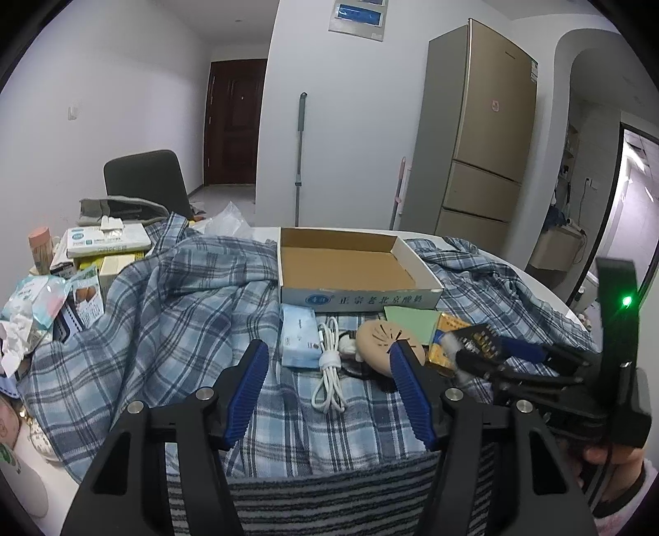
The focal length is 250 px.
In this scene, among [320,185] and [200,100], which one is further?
[200,100]

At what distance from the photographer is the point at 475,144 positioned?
937 millimetres

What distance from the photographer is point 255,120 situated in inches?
126.78

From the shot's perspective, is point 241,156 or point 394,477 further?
point 241,156

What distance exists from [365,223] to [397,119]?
721mm

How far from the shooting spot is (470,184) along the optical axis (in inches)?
41.37

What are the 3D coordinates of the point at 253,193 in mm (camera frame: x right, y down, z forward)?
(-1104, -1224, 3424)

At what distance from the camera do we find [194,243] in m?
0.324

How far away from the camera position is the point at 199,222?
1.501 ft

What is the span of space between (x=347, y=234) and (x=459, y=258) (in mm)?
250

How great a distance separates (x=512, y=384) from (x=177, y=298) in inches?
14.42

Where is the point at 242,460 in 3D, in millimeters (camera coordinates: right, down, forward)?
(-70, 147, 157)

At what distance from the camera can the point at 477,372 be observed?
15.5cm

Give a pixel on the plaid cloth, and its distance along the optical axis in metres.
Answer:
[165,322], 0.257 metres

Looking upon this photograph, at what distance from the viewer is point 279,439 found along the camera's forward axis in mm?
183

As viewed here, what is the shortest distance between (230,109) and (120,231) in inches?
153.25

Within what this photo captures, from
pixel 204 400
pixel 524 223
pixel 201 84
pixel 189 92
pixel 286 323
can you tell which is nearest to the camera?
pixel 204 400

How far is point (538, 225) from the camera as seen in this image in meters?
1.319
